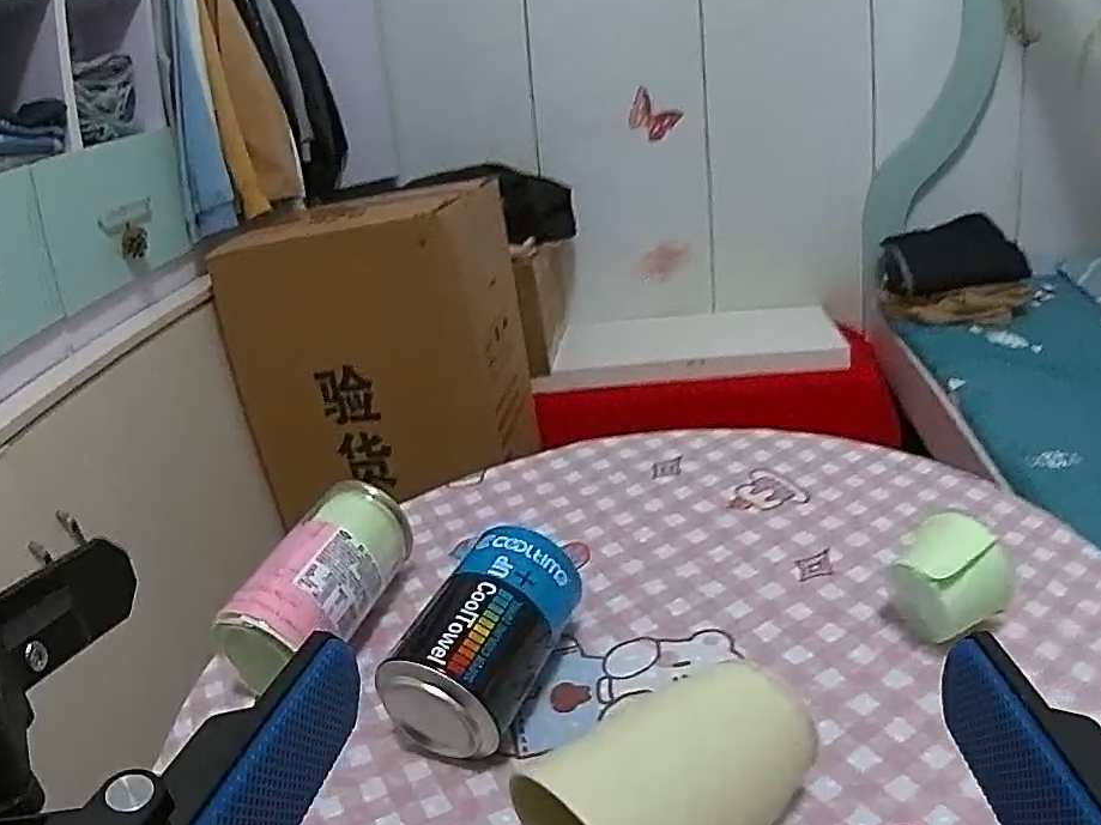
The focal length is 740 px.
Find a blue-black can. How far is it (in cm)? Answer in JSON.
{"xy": [459, 677], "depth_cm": 29.4}
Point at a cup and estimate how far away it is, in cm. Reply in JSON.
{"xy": [665, 796], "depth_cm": 22.2}
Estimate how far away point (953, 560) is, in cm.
33.5
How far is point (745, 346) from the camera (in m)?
1.58
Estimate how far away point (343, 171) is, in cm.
156.2
